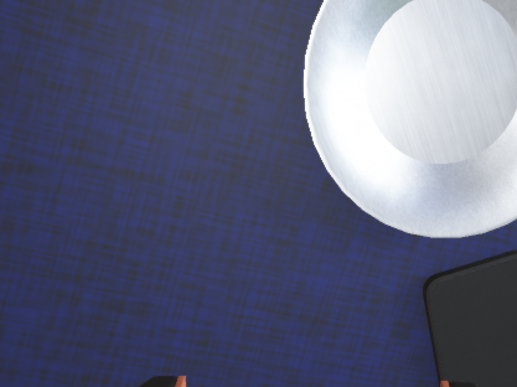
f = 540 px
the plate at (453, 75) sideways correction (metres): 0.075 to the right
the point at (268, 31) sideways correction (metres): 0.025 to the left
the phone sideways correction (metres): 0.103 to the right
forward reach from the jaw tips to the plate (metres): 0.192
